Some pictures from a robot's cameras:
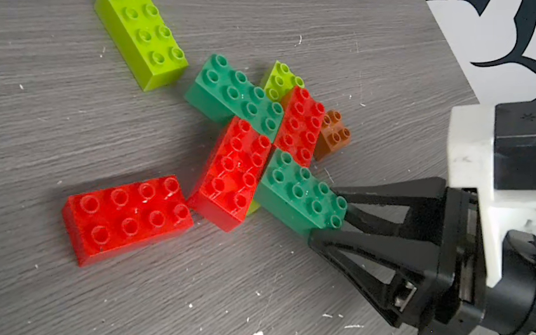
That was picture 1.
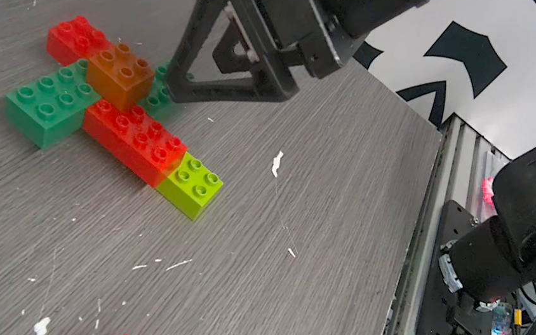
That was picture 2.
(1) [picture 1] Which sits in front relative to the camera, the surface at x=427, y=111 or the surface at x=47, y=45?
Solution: the surface at x=47, y=45
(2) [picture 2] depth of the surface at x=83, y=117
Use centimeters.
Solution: roughly 30.2 cm
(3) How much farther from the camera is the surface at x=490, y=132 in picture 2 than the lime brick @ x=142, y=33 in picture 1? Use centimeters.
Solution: 39.2 cm
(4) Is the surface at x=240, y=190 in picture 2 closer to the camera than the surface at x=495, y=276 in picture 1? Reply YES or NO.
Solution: NO
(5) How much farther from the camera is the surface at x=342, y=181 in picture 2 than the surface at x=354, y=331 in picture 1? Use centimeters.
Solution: 12.4 cm
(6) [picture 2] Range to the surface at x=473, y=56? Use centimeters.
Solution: roughly 64.1 cm
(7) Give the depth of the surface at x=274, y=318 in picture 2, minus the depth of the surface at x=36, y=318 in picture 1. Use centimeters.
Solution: 10.2 cm
